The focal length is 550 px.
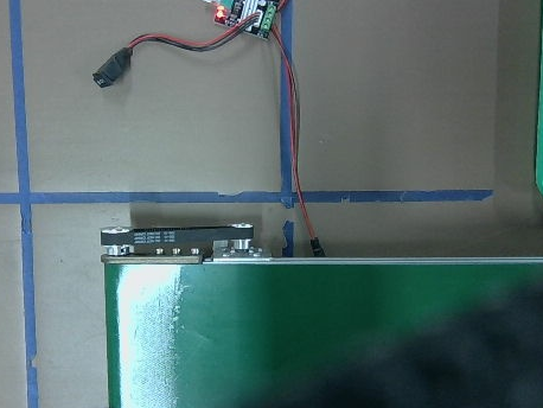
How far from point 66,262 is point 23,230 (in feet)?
0.163

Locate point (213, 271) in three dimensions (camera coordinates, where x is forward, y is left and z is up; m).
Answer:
(0.433, 0.046, -0.053)

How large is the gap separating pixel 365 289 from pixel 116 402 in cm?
22.1

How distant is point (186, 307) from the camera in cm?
43.4

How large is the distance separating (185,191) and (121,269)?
103 mm

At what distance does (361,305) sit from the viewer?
0.440 m

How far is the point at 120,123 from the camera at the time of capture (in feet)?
1.614

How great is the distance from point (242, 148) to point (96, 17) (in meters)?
0.174

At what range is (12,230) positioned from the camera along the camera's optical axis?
1.620ft

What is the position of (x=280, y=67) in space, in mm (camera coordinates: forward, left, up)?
(495, -8, 122)

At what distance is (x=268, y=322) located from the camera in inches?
17.22

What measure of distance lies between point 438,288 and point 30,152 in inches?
14.65

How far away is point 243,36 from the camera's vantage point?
0.491 metres

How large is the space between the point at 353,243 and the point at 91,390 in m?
0.283

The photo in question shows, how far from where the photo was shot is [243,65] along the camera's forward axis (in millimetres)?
494

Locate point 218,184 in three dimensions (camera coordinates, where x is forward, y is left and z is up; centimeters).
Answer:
(50.0, 4.8, 1.8)

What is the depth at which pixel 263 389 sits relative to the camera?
1.448ft

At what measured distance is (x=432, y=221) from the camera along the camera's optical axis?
0.512 metres
